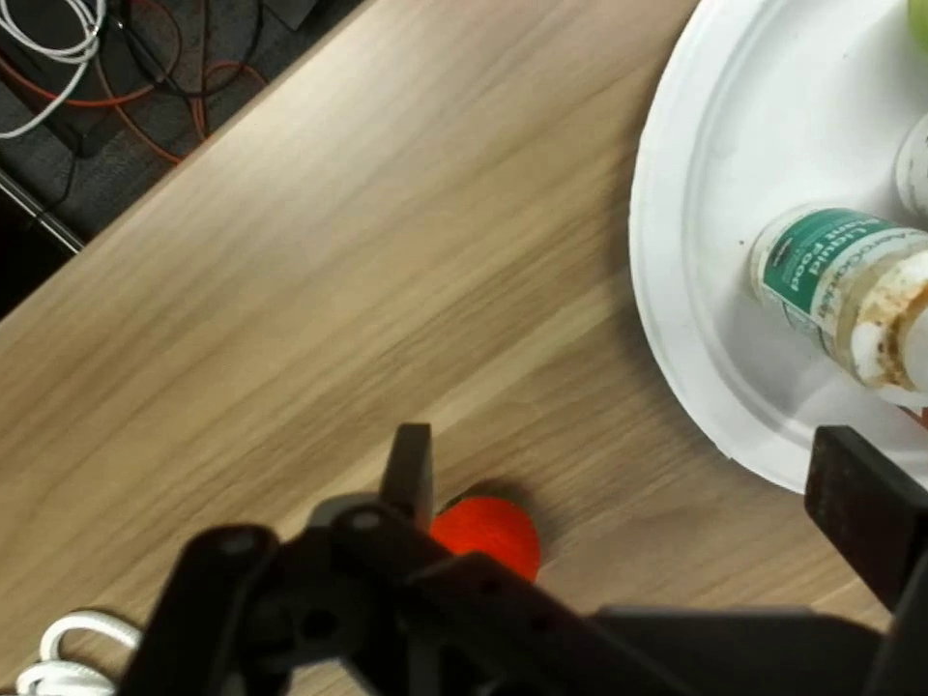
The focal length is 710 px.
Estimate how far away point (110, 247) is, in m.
0.25
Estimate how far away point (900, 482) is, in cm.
12.9
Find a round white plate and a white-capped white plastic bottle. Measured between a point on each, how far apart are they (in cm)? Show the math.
Round white plate: at (801, 85), depth ≈ 22.4 cm
White-capped white plastic bottle: at (900, 298), depth ≈ 16.9 cm
Gap in the image plane ≈ 7.1 cm
Depth gap = 22.4 − 16.9 = 5.5 cm
Total distance = √(gap in the image plane² + depth gap²) = √(7.1² + 5.5²) = 9.0 cm
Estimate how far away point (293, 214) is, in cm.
24.2
